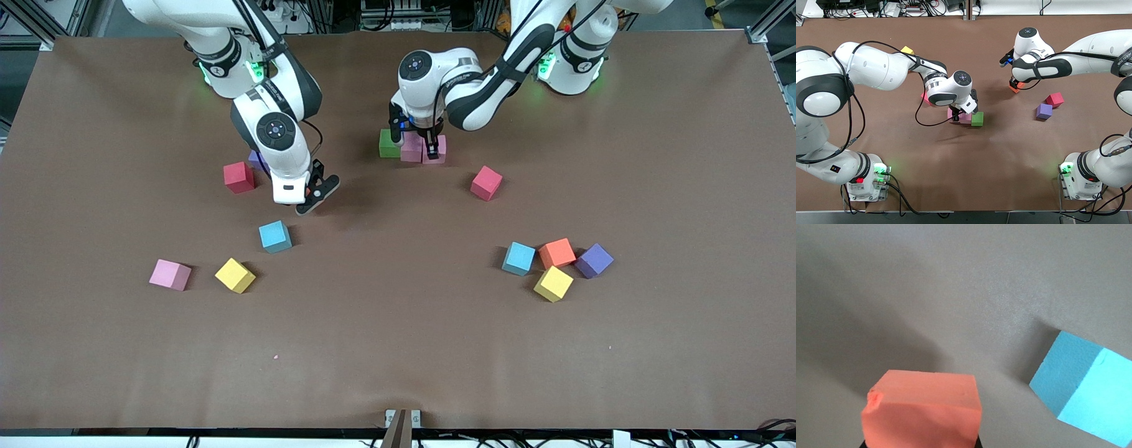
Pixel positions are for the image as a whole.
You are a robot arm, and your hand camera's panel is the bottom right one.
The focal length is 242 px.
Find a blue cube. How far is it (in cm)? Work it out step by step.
Location: (1088, 387)
Edge pixels: (1075, 426), (1109, 349)
Apparent size = √((1109 - 1075)² + (426 - 349)²) = 84 px
Actual size ≈ 5.9 cm
Depth = focal length · actual size / apparent size = 242 · 5.9 / 84 = 17.0 cm
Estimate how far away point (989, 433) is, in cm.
24.0
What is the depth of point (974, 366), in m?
0.221
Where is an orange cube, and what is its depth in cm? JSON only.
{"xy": [923, 441], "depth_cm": 11.9}
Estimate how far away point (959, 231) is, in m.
0.192
